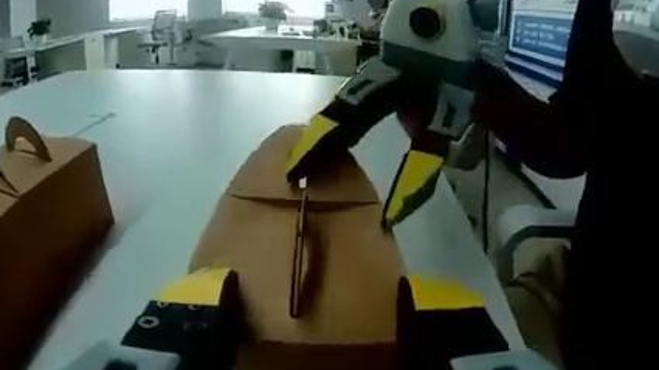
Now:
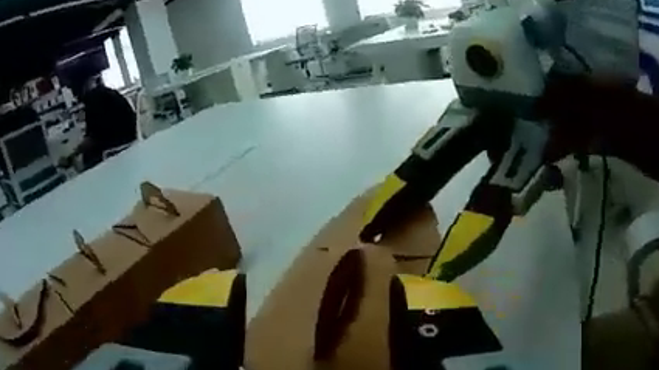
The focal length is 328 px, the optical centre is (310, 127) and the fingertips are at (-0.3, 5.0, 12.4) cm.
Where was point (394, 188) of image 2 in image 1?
[324, 128]
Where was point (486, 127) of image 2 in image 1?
[406, 88]
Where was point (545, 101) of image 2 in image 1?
[474, 69]
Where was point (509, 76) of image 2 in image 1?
[449, 40]
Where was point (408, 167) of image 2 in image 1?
[334, 111]
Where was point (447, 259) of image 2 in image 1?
[407, 193]
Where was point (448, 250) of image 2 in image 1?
[403, 186]
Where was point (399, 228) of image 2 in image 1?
[324, 173]
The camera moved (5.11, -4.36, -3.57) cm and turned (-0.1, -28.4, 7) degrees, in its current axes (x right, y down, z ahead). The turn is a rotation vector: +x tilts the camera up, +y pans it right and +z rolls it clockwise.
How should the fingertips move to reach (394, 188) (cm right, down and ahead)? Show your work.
Same point in image 1: (324, 128)
Lens distortion: small
With the camera's turn undone = (324, 128) rotated by (0.1, 28.4, -7) degrees = (505, 114)
Parallax in x = 505 - 394 = 111 px
Pixels from centre = 505 - 310 = 195 px
Depth = (focal length · move right - pixels from centre · move ahead) / parallax = (328 · 5.11 - 195 · (-3.57)) / 111 = (1676.08 - (-696.15)) / 111 = 2372.23 / 111 = 21.4 cm
Right of the camera ≈ 5.7 cm
Down from the camera ≈ 4.1 cm
From the fingertips = (right, down, depth) - fingertips = (5.7, 4.1, 21.4) - (-0.3, 5.0, 12.4) = (6.0, -0.9, 9.0) cm
If I closed now, would that point be between the fingertips? no
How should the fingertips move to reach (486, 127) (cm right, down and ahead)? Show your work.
Same point in image 1: (406, 88)
Lens distortion: too large to triangulate
Depth by eye ≈ 21.4 cm
Right of the camera ≈ 12.8 cm
Down from the camera ≈ 0.0 cm
From the fingertips = (right, down, depth) - fingertips = (12.8, 0.0, 21.4) - (-0.3, 5.0, 12.4) = (13.1, -5.0, 9.0) cm
If I closed now, would that point be between the fingertips? no
